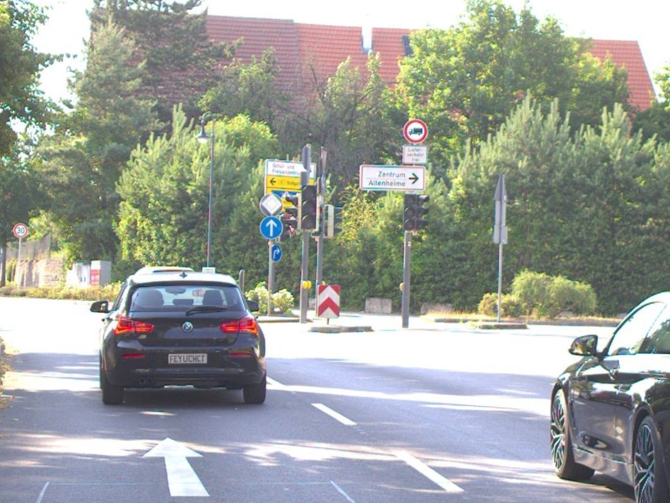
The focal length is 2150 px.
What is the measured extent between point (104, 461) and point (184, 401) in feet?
23.2

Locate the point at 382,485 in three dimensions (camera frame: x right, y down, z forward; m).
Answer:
(0.33, 1.63, 15.09)

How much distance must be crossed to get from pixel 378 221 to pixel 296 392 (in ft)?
170

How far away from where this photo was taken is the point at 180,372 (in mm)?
22227

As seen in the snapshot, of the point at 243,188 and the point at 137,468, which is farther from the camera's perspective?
the point at 243,188

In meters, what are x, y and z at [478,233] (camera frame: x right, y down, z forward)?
(4.86, -0.60, 72.93)

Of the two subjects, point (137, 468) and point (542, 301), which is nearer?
point (137, 468)

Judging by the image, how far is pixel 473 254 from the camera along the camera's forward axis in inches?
2862

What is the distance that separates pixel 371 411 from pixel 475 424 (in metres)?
1.66

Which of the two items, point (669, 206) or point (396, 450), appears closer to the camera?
point (396, 450)

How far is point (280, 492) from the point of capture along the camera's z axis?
1468 cm

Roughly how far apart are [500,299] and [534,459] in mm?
44393

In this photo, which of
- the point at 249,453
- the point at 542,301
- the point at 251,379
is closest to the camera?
the point at 249,453

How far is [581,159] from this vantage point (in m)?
70.4

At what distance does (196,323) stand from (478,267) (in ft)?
165

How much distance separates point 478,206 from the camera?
7264 cm

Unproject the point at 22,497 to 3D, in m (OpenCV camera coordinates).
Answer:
(-2.04, 1.59, 13.96)

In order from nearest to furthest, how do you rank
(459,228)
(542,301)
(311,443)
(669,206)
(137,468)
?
(137,468) → (311,443) → (542,301) → (669,206) → (459,228)

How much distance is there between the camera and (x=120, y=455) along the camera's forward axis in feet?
56.5

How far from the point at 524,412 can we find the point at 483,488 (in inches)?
305

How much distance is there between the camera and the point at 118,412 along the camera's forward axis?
71.7ft

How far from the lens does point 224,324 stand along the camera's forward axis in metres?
22.6

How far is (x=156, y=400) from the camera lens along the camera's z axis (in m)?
23.8
